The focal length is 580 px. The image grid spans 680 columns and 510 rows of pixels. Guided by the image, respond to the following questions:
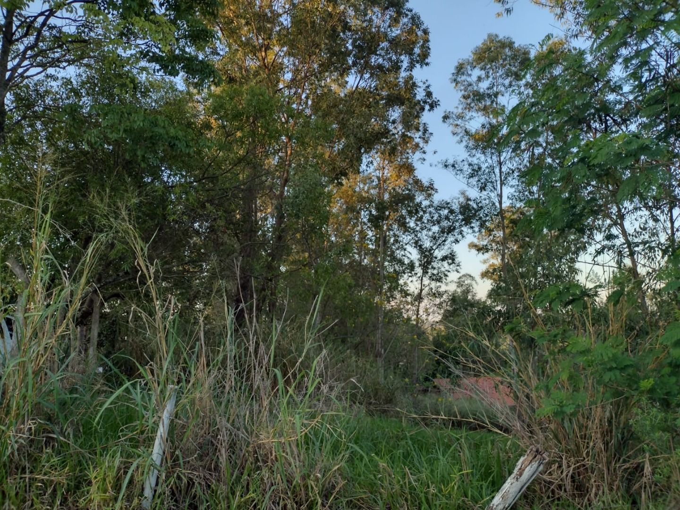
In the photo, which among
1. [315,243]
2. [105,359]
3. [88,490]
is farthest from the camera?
[315,243]

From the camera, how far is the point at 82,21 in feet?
28.6

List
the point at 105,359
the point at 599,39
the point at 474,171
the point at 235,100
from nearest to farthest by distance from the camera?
the point at 105,359 < the point at 599,39 < the point at 235,100 < the point at 474,171

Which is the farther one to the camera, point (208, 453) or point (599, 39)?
point (599, 39)

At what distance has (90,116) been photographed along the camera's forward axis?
8383 millimetres

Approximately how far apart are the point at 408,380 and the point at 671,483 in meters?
6.58

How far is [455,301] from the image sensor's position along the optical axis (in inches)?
672

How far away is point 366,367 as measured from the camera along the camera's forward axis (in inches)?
351

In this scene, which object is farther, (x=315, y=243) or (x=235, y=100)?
(x=315, y=243)

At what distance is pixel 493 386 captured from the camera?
15.7 ft

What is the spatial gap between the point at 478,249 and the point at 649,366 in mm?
17644

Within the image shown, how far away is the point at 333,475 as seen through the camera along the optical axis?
3.40 metres

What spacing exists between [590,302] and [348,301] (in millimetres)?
10179

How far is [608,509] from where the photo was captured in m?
3.34

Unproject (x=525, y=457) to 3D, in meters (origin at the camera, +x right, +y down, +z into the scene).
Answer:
(1.02, 1.11, 3.21)

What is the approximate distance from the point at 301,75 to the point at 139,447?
1259cm

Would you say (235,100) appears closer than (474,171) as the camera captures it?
Yes

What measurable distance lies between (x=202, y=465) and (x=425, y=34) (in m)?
15.9

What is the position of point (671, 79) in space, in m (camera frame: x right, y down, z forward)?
(2.64, -1.40, 4.65)

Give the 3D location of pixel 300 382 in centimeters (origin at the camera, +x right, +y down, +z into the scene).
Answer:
(-44, 141, 644)

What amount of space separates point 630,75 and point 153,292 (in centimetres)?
410

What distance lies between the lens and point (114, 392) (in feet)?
12.0

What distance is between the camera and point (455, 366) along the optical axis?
532 centimetres
